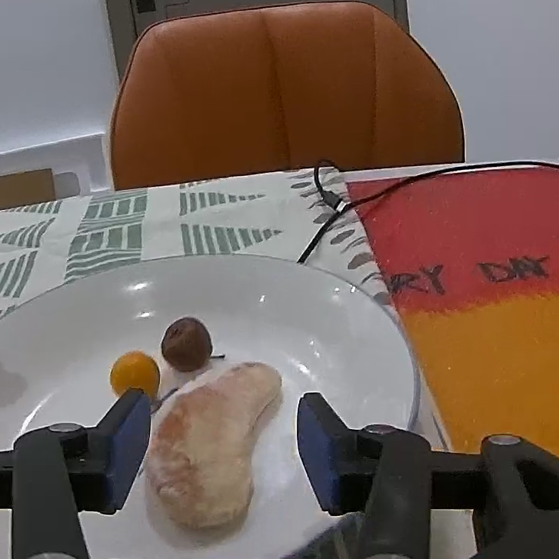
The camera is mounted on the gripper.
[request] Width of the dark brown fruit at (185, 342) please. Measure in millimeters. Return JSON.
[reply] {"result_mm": 24}
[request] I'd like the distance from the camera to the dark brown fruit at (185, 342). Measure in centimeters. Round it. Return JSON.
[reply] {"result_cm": 26}
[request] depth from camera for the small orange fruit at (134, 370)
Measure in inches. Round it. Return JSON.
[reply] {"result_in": 9}
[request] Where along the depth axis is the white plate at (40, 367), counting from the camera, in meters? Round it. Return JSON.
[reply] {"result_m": 0.27}
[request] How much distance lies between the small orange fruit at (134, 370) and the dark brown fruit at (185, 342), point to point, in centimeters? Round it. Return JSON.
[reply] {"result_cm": 3}
